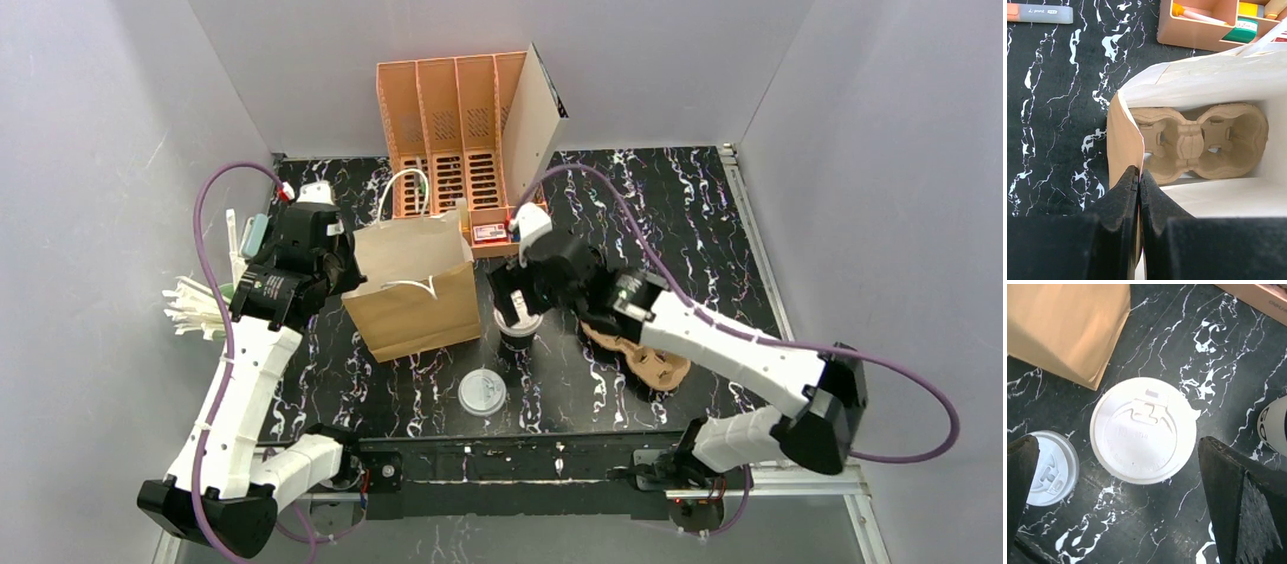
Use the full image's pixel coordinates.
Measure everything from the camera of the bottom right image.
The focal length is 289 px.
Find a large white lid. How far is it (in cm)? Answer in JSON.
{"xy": [1143, 429], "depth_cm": 23.4}
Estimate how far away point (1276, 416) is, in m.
0.271
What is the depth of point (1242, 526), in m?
0.095
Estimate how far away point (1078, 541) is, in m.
0.346
